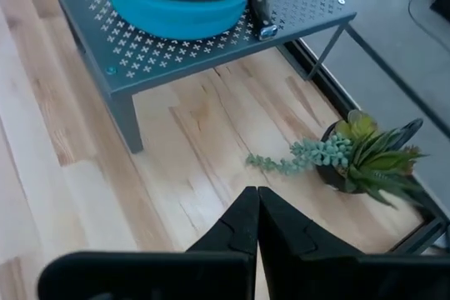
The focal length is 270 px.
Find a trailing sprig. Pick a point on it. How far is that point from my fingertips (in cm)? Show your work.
Where the fingertips would meet: at (258, 197), depth ≈ 10.9 cm
Trailing sprig: at (313, 152), depth ≈ 32.7 cm
Forward = object depth − fingertip depth = 32.7 − 10.9 = 21.8 cm
Right of the fingertips ≈ 8.7 cm
Down from the fingertips ≈ -1.6 cm
Distance = √(forward² + right² + down²) = √(21.8² + 8.7² + (-1.6)²) = 23.5 cm
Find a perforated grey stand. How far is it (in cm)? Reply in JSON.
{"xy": [136, 61], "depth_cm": 25.4}
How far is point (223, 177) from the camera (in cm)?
36.6
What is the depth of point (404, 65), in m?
1.915
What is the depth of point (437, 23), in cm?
222.2
